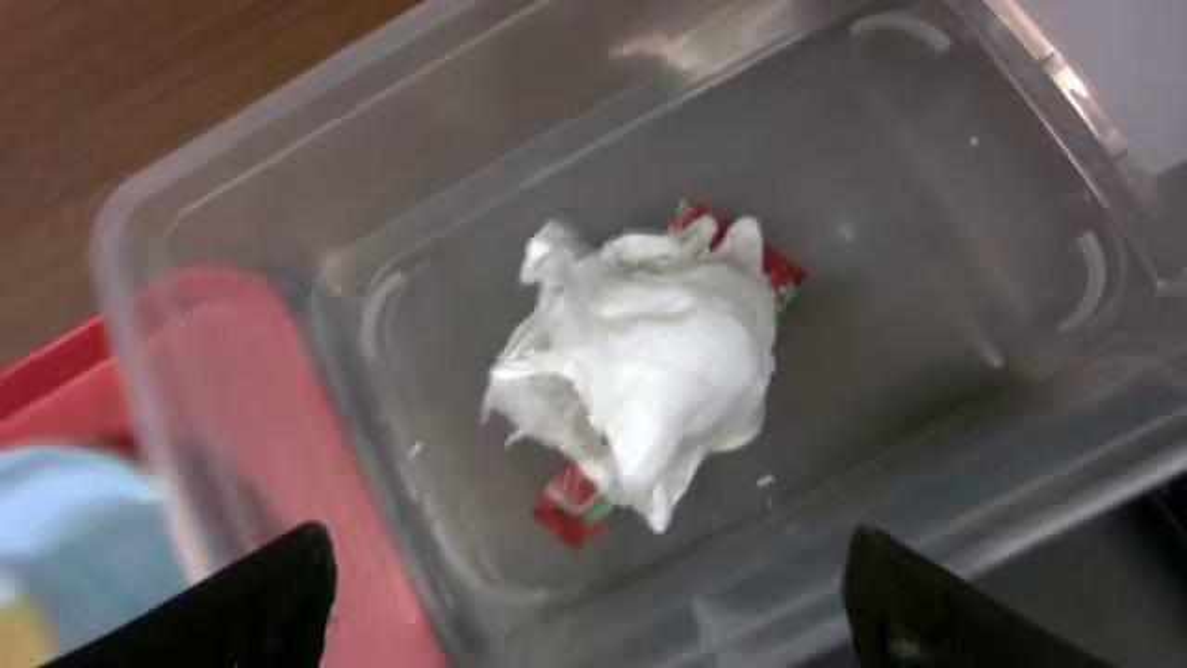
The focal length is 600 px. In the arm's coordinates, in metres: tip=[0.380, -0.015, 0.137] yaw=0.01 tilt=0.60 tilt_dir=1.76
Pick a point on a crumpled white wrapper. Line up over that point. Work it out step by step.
Crumpled white wrapper: pixel (638, 362)
Where the gripper would land: (625, 493)
Offset right in the image: about 0.005 m
Offset up in the image: about 0.040 m
Image right, in the arm's axes = (cos(yaw), sin(yaw)) = (cos(0.01), sin(0.01)) = (1.000, 0.010)
Image up, in the arm's axes = (-sin(yaw), cos(yaw)) = (-0.010, 1.000)
Move = offset right * image right + offset up * image up = 0.005 * (1.000, 0.010) + 0.040 * (-0.010, 1.000) = (0.005, 0.040) m
Target = tip + move = (0.380, -0.015) + (0.005, 0.040) = (0.385, 0.025) m
Length of the move = sqrt(0.005^2 + 0.040^2) = 0.040 m
Lined up to begin with (within 0.02 m)? 0.040 >= 0.02, so no
